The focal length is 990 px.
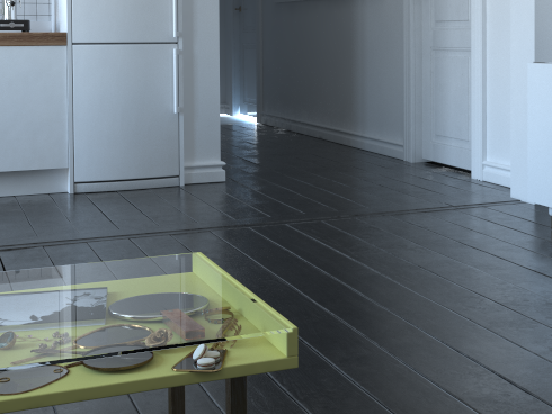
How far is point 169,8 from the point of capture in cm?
557

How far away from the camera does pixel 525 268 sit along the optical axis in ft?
11.9

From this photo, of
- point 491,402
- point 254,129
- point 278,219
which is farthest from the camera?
point 254,129

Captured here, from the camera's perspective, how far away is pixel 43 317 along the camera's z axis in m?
6.82

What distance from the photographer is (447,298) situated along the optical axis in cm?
326

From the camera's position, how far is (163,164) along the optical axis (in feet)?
18.7

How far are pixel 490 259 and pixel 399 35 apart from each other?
3182 millimetres

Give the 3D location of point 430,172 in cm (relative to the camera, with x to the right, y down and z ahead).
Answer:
(95, -21, 610)

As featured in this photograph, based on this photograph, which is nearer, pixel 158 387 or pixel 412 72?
pixel 158 387

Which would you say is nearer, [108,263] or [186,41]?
[108,263]

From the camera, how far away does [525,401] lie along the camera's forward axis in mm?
2362

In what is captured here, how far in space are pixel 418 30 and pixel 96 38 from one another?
2162 millimetres

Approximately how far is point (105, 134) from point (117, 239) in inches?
53.6

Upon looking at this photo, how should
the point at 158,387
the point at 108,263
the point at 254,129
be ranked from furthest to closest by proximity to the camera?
the point at 254,129
the point at 108,263
the point at 158,387

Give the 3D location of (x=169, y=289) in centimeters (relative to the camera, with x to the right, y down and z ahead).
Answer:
(-65, 50, 645)

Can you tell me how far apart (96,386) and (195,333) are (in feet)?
20.6

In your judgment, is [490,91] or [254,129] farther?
[254,129]

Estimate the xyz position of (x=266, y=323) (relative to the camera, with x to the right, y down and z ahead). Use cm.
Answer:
(-6, 86, 772)

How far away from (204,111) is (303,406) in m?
3.60

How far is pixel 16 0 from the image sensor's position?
5720 mm

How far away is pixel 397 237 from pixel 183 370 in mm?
2731

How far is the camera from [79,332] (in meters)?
7.29

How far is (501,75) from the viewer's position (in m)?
5.45
